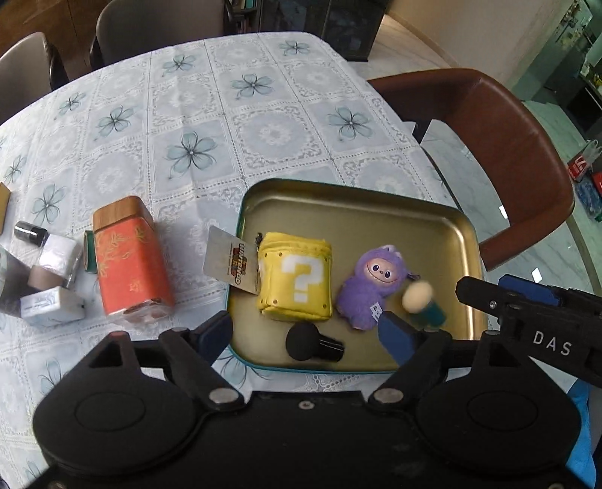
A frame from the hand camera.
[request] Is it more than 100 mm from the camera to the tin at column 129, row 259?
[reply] Yes
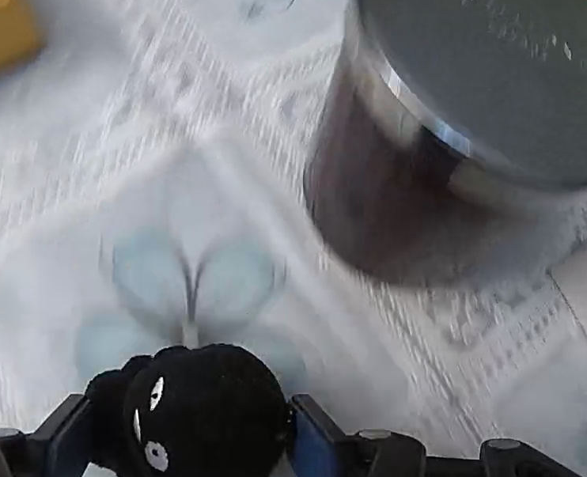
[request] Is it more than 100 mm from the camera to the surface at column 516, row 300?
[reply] Yes
